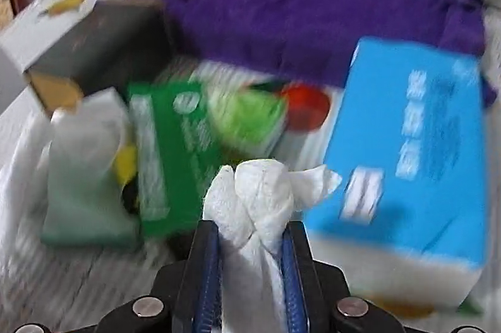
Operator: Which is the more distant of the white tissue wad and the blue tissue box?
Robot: blue tissue box
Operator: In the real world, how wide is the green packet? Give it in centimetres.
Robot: 5.3
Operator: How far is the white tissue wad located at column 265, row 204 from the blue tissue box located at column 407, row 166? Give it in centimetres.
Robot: 9.2
